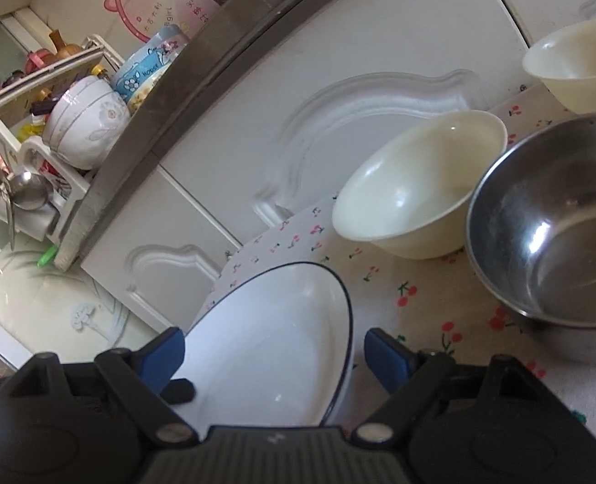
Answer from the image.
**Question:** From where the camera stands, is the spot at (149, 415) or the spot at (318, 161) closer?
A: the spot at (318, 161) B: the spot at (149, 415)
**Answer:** B

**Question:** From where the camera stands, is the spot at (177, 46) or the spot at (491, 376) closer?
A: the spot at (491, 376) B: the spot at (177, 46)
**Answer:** A

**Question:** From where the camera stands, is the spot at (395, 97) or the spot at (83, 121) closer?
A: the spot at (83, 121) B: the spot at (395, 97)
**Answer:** B

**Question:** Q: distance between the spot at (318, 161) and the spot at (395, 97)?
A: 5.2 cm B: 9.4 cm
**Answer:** B

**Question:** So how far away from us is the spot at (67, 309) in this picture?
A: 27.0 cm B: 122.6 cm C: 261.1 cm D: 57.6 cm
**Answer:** D

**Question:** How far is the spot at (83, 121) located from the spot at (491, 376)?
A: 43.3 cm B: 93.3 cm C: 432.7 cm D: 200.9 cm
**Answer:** A

